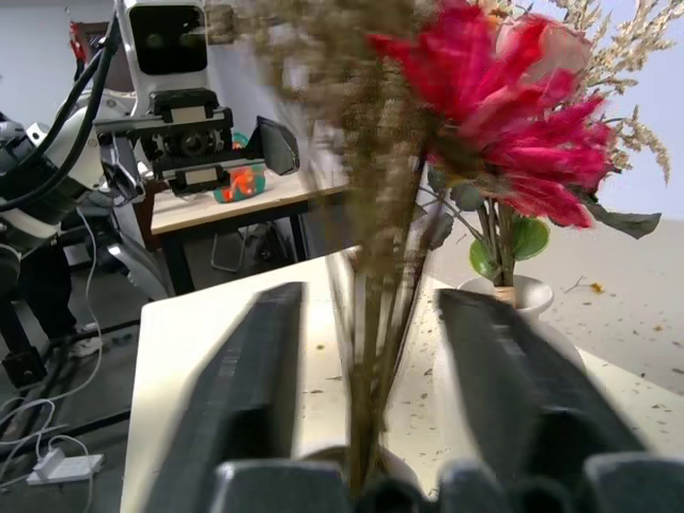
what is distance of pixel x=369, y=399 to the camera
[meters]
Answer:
Close to 0.084 meters.
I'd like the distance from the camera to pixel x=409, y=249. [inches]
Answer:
Looks like 3.3 inches.
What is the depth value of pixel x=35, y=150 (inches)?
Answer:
The depth is 11.1 inches.
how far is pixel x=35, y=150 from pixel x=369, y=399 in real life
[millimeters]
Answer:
Best guess: 305 millimeters.
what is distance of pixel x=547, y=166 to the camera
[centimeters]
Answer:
Close to 9.0 centimeters.
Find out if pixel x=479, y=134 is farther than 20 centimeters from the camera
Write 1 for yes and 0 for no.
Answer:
0
